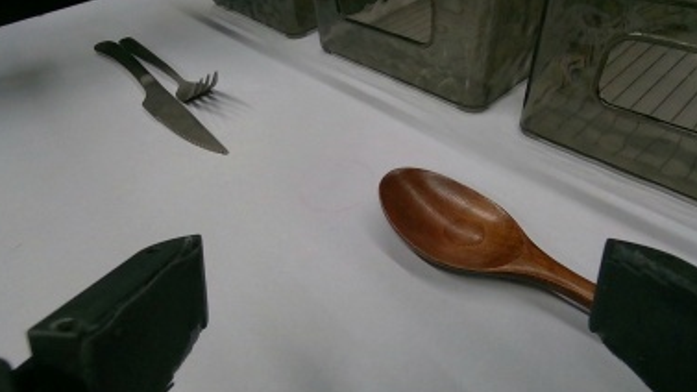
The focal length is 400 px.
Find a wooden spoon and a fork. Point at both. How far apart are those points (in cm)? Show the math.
Wooden spoon: pixel (464, 226), depth ≈ 16.1 cm
Fork: pixel (182, 84), depth ≈ 29.5 cm
Offset across the image ≈ 20.0 cm
Depth offset = 29.5 - 16.1 = 13.4 cm
Total distance = √(offset across the image² + depth offset²) = √(20.0² + 13.4²) = 24.1 cm
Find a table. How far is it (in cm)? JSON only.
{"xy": [400, 311], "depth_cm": 15.2}
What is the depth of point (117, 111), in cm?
28.3
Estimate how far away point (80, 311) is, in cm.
6.0
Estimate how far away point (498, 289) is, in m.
0.15
